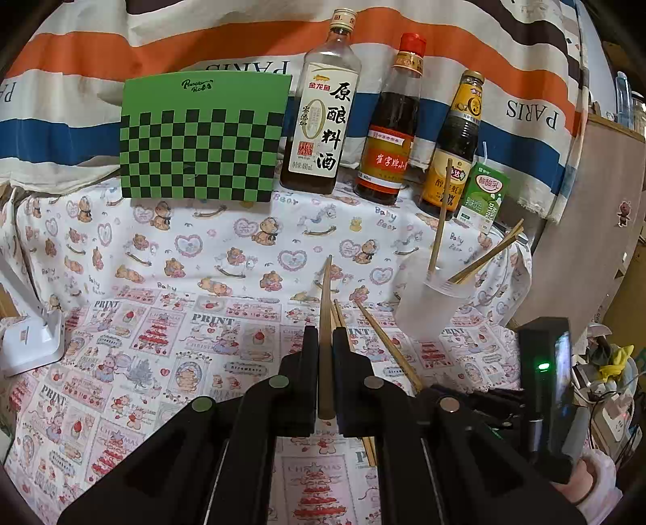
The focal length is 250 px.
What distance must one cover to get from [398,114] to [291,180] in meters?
0.165

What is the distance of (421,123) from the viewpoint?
297 millimetres

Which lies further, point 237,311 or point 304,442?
point 237,311

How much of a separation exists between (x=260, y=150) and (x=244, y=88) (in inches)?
2.56

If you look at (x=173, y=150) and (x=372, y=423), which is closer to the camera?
(x=372, y=423)

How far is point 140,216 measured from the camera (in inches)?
9.25

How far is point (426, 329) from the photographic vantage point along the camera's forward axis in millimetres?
311

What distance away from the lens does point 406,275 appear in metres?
0.365

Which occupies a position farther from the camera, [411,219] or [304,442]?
[411,219]

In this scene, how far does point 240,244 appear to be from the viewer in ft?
0.952

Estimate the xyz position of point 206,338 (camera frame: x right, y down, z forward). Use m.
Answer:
(-0.132, 0.078, 0.255)

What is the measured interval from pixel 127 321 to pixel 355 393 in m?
0.301

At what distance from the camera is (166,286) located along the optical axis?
0.971ft

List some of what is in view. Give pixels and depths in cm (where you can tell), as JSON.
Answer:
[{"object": "green carton", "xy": [482, 198], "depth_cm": 33.5}, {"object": "green checkered board", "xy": [202, 141], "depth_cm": 19.3}, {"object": "cup", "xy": [432, 303], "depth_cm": 28.5}, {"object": "wooden chopstick", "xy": [325, 299]}]

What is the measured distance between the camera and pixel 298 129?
25.4 cm

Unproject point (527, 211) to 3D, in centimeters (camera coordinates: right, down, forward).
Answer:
(45.4, -12.9, 39.6)

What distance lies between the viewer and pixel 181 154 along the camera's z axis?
195 mm

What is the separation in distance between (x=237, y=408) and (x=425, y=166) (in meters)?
0.382
